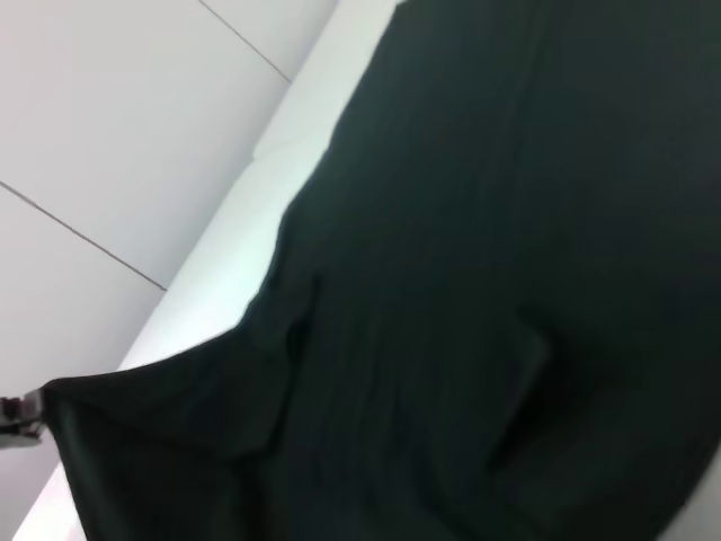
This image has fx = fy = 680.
Input: Quick one: depth of pixel <685, 242>?
Output: Roughly 32.2 centimeters.
Input: how much farther is pixel <318, 255> compared to pixel <444, 282>
Output: 16.5 centimeters farther.
Input: Estimate depth: pixel <551, 147>.
Output: I'd say 43.8 centimeters.
Input: From where this photo was taken, how far away is pixel <222, 154>?
Output: Looks like 106.5 centimeters.
Input: From where this photo was taken, how far away is pixel <469, 263>?
Output: I'd say 43.6 centimeters.
Input: What's the z-distance of pixel <213, 19> from the camera?
Output: Around 105.7 centimeters.
